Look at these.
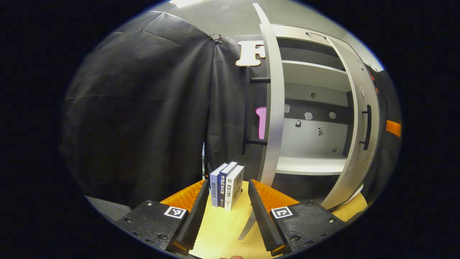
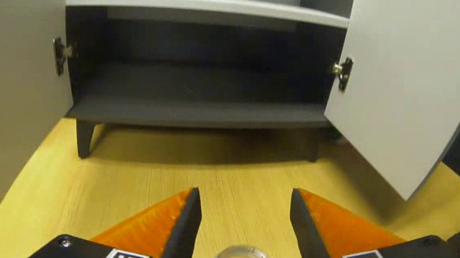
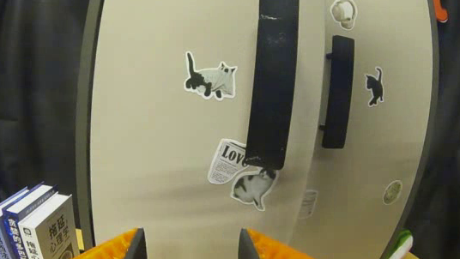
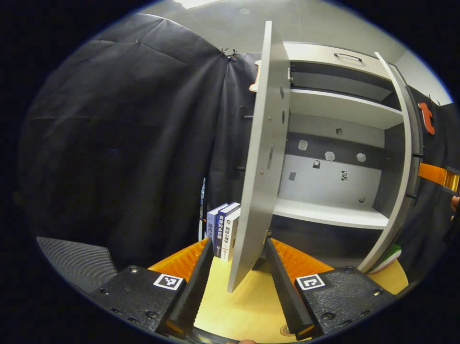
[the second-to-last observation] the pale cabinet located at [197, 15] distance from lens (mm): 169
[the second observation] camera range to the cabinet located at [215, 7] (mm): 306
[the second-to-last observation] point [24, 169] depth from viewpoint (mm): 570
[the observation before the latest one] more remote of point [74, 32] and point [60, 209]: point [74, 32]
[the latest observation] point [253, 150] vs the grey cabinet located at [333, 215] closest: point [253, 150]
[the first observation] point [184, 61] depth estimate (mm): 459
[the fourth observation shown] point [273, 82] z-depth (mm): 204
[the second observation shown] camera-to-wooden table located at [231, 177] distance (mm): 454
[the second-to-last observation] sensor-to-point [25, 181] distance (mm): 575
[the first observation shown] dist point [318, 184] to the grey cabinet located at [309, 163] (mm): 287
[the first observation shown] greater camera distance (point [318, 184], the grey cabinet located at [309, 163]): point [318, 184]
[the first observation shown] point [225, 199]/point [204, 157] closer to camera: point [225, 199]
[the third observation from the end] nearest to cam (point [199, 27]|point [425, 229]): point [425, 229]
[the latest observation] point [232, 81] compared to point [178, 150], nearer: point [178, 150]
